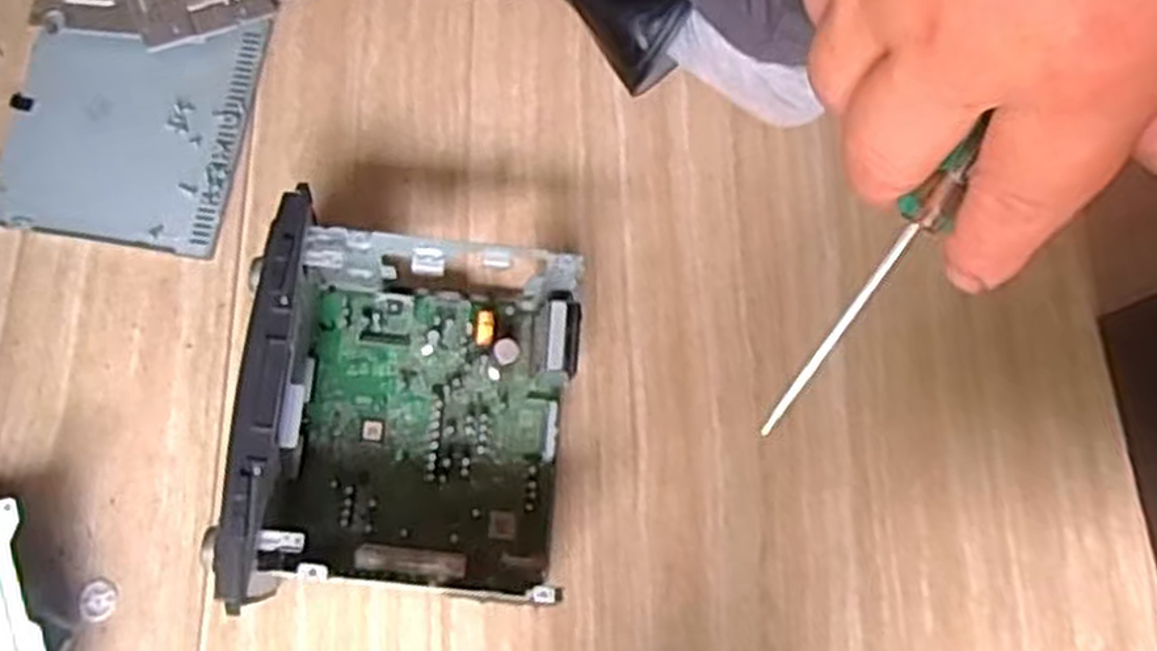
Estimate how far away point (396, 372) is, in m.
0.488
